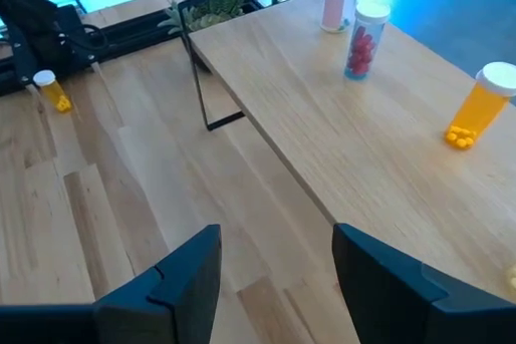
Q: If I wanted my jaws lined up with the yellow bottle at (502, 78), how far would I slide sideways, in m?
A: right: 0.147 meters
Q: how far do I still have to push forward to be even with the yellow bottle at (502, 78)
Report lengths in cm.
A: 11.7 centimeters
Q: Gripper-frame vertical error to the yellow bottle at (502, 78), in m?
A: up: 0.045 meters
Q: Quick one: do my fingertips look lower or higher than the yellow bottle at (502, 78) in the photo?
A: lower
